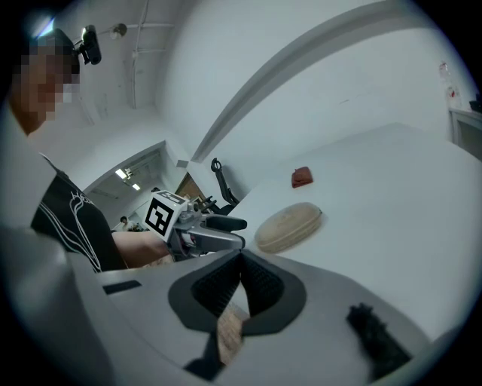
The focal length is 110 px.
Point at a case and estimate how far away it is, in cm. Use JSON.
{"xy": [290, 225], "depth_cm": 21.3}
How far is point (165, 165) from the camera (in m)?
3.495
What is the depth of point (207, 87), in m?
0.886
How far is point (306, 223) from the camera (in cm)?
20.5
